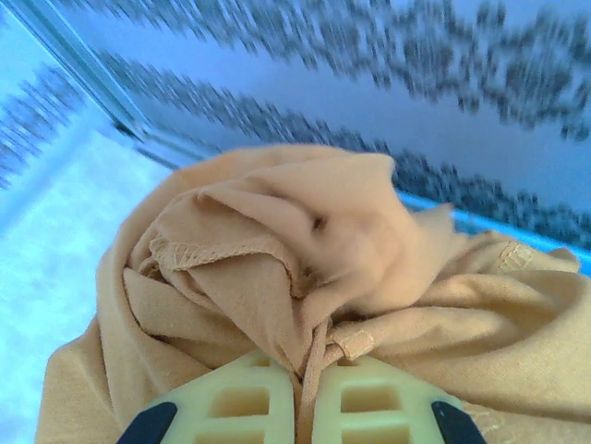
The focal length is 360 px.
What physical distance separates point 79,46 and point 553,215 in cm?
56.5

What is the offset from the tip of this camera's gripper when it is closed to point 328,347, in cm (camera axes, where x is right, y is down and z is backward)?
(0.7, -0.8, 1.1)

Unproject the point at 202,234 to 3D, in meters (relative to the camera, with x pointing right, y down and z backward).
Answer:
(-0.024, 0.002, -0.095)

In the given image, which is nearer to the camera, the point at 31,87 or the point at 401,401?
the point at 401,401

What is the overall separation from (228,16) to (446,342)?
27.9 cm

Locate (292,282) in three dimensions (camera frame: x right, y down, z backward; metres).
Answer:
(-0.001, 0.013, -0.086)

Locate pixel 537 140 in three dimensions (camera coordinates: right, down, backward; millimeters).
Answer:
(145, -51, -215)

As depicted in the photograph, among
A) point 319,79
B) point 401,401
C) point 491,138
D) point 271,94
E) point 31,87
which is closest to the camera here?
point 401,401

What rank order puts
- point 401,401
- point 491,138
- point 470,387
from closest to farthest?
point 401,401, point 470,387, point 491,138

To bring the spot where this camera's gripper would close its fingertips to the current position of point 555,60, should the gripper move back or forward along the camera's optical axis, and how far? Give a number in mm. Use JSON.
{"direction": "forward", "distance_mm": 79}

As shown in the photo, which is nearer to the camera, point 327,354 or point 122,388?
point 327,354

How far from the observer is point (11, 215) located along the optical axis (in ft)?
1.673

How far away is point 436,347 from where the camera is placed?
0.091m

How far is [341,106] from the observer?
0.294 m

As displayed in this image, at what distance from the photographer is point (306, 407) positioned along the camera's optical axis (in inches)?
2.62

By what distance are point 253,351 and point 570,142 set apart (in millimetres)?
219

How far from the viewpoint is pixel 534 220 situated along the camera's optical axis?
10.93 inches

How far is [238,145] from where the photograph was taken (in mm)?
475

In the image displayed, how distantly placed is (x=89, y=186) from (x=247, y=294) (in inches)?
20.34

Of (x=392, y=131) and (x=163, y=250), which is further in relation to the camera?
(x=392, y=131)

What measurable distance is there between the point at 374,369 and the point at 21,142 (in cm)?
59.1

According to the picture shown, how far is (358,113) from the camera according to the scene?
288mm

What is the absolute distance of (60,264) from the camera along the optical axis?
459 mm

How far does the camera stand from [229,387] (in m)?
0.070

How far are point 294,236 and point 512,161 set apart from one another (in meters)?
0.217

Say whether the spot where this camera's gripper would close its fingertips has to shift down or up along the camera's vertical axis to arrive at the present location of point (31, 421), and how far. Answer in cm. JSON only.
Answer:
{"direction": "down", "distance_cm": 16.8}

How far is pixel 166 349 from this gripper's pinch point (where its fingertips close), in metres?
0.035
